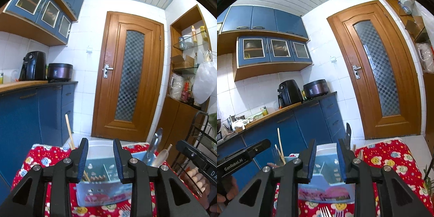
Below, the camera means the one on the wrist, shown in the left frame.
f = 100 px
Of pixel x=27, y=50 and the translucent blue utensil holder @ x=103, y=192, the camera is closer to the translucent blue utensil holder @ x=103, y=192.
The distance from the metal utensil @ x=154, y=147 to the wooden door @ x=128, y=75 is 1185 mm.
The white tub @ x=100, y=145 lies at roughly 351 mm from the camera.
Of the two, the metal utensil @ x=154, y=147 and pixel x=141, y=67, the one nearest the camera is the metal utensil @ x=154, y=147.
